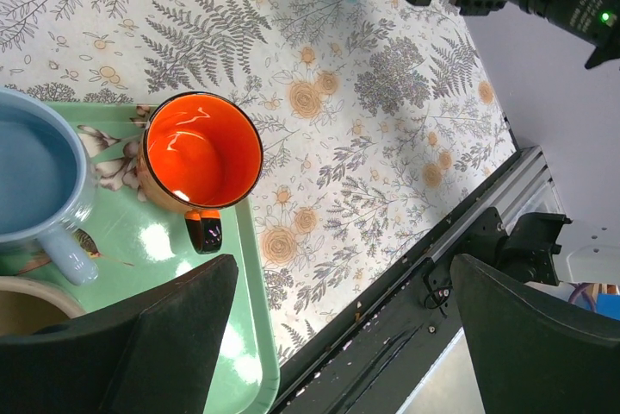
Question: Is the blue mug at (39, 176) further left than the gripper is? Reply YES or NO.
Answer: YES

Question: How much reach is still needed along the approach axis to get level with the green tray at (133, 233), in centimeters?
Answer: 10.7 centimeters.

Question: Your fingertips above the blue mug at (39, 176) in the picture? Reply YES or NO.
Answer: NO.

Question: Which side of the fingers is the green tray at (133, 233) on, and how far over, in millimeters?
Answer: For the green tray at (133, 233): 186 millimeters to the left.

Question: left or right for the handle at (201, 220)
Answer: Confirmed: left.

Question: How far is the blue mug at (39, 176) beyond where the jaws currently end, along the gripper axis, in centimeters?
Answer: 11.8 centimeters along the approach axis.

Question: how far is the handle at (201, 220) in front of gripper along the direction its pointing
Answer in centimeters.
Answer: Approx. 9.3 centimeters.

